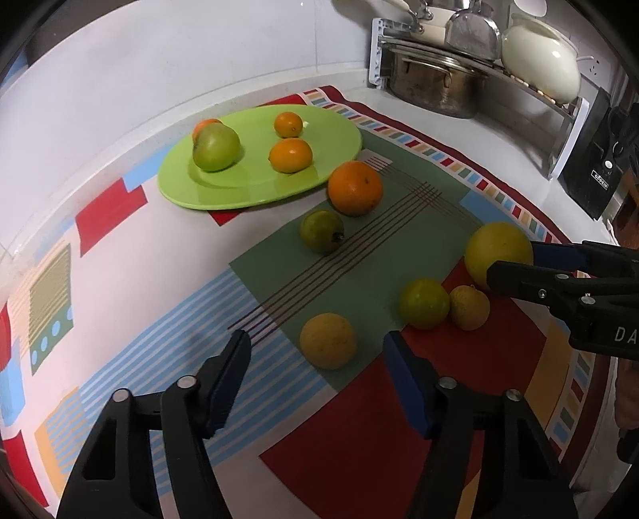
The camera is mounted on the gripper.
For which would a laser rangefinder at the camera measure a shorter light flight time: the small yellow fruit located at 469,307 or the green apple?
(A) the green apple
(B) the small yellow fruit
(B) the small yellow fruit

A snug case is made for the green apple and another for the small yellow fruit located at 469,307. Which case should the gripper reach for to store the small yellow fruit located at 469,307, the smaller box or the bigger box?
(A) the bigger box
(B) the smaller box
(B) the smaller box

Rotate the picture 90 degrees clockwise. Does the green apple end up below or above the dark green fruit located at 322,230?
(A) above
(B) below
(A) above

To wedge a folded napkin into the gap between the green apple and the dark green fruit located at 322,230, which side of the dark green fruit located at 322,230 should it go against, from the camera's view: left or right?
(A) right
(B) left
(B) left

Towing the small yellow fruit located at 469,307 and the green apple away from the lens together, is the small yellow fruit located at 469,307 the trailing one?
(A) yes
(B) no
(A) yes

